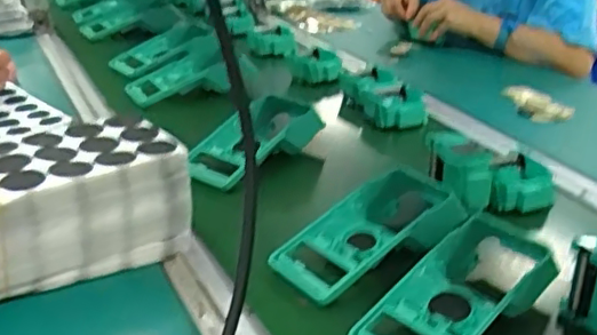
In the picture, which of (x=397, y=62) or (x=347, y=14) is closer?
(x=397, y=62)

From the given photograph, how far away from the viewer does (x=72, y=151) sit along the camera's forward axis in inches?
23.58

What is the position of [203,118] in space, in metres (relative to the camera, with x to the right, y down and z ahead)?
(-0.142, -0.074, 1.014)

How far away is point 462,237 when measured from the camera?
1.870ft

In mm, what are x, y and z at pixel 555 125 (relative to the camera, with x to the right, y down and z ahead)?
(369, -61, 921)

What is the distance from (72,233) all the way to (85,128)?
0.12 metres

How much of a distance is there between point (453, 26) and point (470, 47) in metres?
0.05

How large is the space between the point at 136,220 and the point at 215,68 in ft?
1.44

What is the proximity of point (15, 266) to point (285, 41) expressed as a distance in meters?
0.79

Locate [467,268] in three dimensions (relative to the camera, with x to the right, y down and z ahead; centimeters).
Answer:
(15.3, 9.1, 58.5)

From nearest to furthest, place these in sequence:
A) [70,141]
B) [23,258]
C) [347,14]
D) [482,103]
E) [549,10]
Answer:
[23,258]
[70,141]
[482,103]
[549,10]
[347,14]

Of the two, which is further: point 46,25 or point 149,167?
point 46,25

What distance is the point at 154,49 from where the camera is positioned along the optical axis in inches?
46.39

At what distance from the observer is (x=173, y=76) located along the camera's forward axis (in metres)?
1.07

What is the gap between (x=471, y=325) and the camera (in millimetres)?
497

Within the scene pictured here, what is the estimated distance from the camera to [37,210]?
54.0cm

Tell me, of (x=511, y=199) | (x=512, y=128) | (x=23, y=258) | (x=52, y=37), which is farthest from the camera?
(x=52, y=37)

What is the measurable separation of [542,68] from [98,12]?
920 millimetres

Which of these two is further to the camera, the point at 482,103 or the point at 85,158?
the point at 482,103

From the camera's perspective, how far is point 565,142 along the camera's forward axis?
2.985ft

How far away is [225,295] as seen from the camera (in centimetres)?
56.9

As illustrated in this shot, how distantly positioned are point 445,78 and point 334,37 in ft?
0.98

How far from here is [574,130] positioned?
0.92 metres
